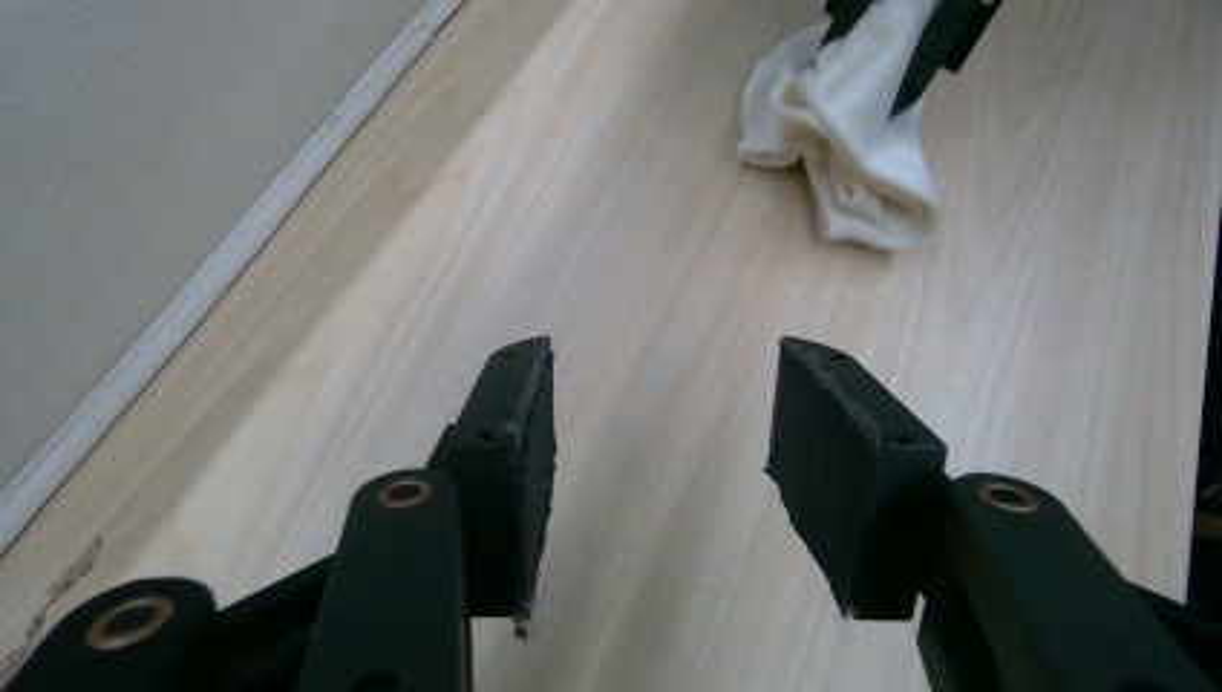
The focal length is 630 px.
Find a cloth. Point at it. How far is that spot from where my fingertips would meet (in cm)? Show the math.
Where the fingertips would meet: at (664, 388), depth ~ 11.4 cm
Cloth: at (819, 93), depth ~ 17.4 cm
Forward = object depth - fingertip depth = 17.4 - 11.4 = 6.0 cm
Right of the fingertips ~ 4.9 cm
Down from the fingertips ~ -7.8 cm
Straight-line distance = sqrt(forward**2 + right**2 + down**2) = sqrt(6.0**2 + 4.9**2 + (-7.8)**2) = 11.0 cm
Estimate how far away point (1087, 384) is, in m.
0.182
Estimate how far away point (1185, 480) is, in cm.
17.1
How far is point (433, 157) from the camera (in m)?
0.216
